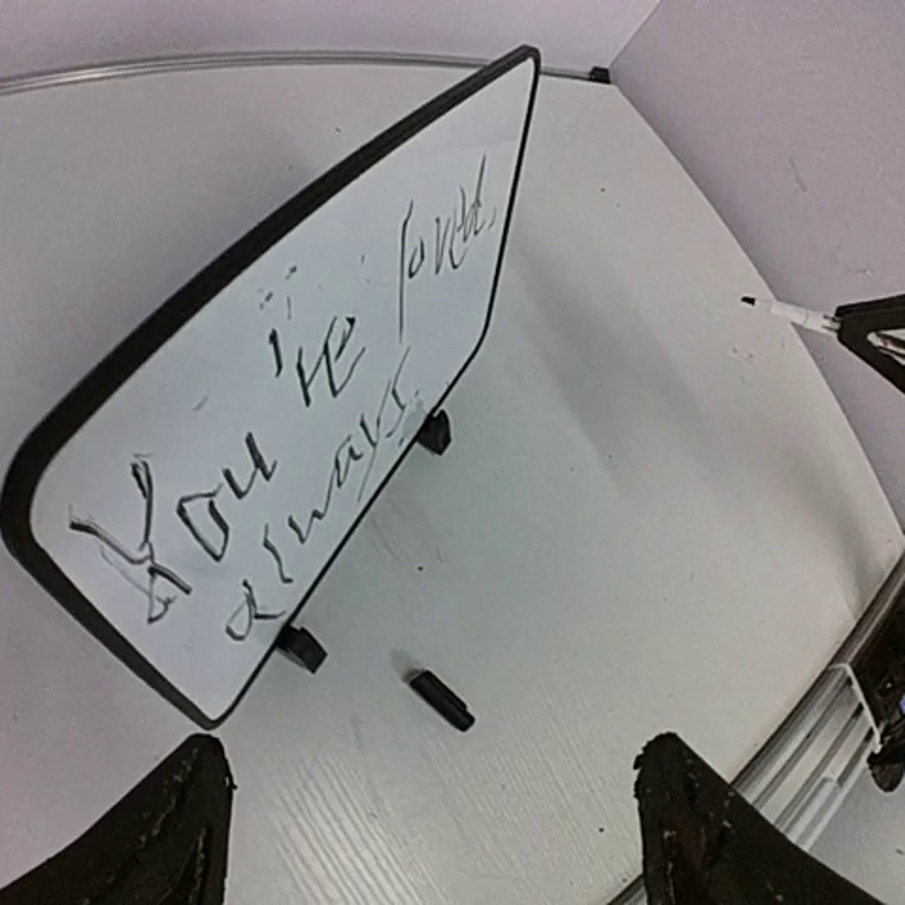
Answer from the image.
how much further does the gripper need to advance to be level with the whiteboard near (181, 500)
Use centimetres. approx. 8.3 cm
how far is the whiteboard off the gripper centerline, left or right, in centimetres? left: 7.3 cm
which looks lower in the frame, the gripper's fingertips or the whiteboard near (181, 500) the gripper's fingertips
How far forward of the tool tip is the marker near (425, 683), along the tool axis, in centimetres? approx. 18.1 cm
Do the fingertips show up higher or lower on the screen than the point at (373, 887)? higher
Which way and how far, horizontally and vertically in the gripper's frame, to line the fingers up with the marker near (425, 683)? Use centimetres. left: 0.9 cm, down: 17.5 cm
